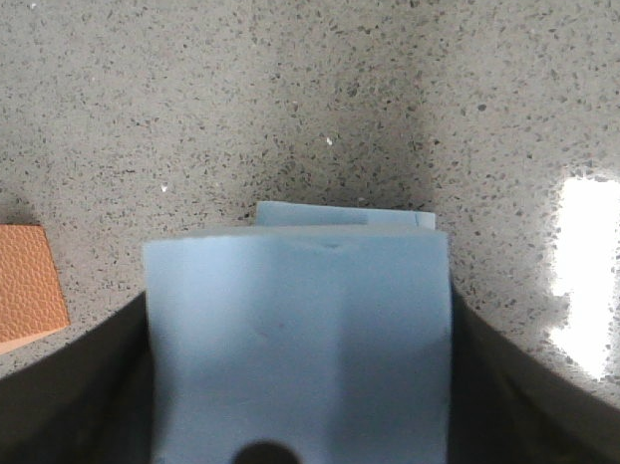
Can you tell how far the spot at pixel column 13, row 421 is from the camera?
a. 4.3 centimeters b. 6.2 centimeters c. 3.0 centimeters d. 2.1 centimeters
b.

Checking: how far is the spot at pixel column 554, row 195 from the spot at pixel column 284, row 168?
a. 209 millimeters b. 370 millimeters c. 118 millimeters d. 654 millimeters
c.

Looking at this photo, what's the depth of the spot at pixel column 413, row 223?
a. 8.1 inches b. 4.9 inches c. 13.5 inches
a.

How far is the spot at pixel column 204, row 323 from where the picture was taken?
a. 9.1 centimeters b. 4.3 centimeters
a.

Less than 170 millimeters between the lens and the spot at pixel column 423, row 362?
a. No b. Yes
b.

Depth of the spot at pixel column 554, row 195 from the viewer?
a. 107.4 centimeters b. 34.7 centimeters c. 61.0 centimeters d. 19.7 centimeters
d.

